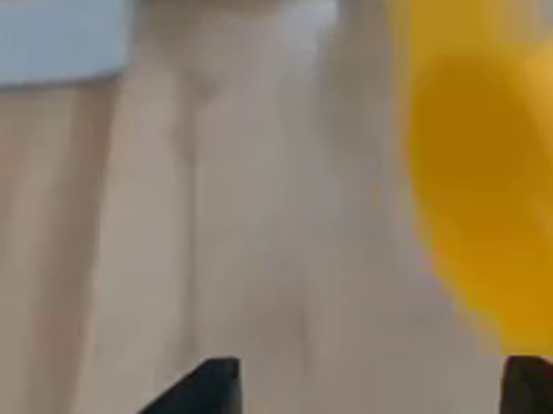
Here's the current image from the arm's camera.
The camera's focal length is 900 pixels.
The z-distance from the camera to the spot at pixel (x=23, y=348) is 36.0 cm.
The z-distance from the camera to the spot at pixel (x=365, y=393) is 33.0 cm.
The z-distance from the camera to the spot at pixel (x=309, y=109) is 48.5 cm.
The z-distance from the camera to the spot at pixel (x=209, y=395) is 9.1 cm.
